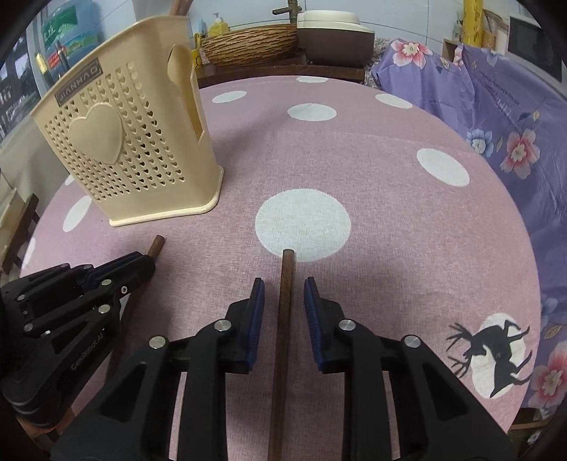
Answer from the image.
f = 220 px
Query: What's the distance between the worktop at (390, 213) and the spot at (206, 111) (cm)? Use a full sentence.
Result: The segment joining the worktop at (390, 213) and the spot at (206, 111) has a length of 34.1 centimeters.
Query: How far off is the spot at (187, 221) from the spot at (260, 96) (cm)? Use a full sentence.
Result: Measured point to point, the spot at (260, 96) and the spot at (187, 221) are 29.0 centimeters apart.
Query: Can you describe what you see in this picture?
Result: A black gripper is open over a table with a pinkish, white-dotted cloth, where thin brown sticks lie near a cream perforated basket, with a woven basket and a purple floral fabric further back.
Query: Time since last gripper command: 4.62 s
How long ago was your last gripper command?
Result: It was 4.62 s ago.
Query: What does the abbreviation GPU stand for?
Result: Graphics processing unit
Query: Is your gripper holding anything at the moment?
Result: No, the jaws are open around a thin brown stick but don't appear to be gripping it.
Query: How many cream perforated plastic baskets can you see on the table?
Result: There is one.
